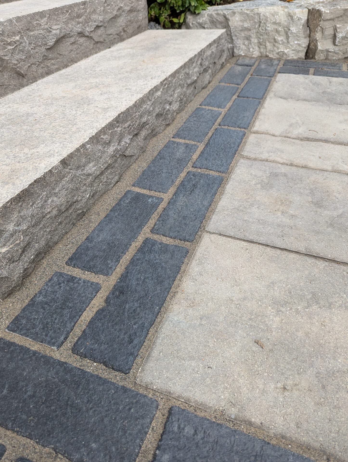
- depth of the light gray stone slab @ (x=285, y=208)
No need to be exact. Tell me briefly.
- I'd say 1.3 meters.
